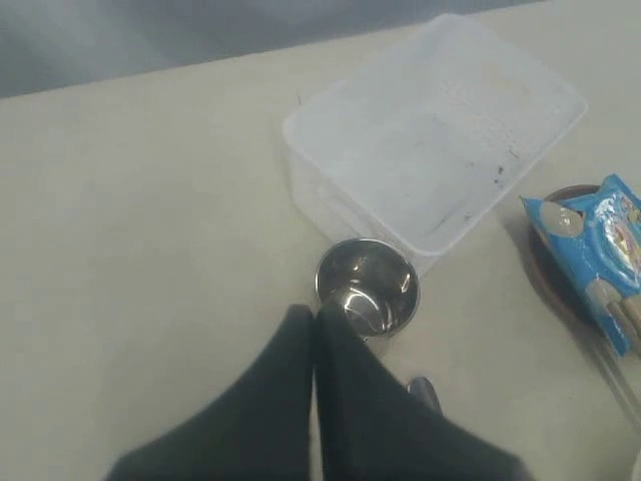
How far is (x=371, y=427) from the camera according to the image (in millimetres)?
65

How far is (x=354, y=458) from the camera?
5.6 centimetres

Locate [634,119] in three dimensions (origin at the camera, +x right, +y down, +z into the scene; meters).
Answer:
(0.338, -0.106, 0.533)

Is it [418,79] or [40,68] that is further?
[40,68]

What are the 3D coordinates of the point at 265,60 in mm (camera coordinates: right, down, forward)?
(-56, -169, 530)

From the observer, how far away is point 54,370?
0.343 meters

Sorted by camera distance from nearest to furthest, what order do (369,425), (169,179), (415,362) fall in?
(369,425), (415,362), (169,179)

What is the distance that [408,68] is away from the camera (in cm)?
44.7

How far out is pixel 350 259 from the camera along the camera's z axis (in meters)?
0.329

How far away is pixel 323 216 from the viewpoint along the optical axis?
0.397 metres

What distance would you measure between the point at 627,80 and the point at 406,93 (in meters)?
0.285

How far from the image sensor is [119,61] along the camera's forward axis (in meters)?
0.701

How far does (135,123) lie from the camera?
1.535 ft

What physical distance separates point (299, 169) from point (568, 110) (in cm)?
23.3

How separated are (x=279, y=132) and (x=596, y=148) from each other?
1.050 ft

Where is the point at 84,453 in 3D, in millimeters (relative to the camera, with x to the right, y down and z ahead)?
(-149, 150, 318)

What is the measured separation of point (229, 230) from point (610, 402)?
1.052 feet

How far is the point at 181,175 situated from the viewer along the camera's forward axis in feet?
1.445

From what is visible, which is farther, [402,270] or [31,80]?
[31,80]

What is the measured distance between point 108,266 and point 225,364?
0.403 ft

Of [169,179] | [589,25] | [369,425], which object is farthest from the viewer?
[589,25]

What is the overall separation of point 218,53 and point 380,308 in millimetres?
537
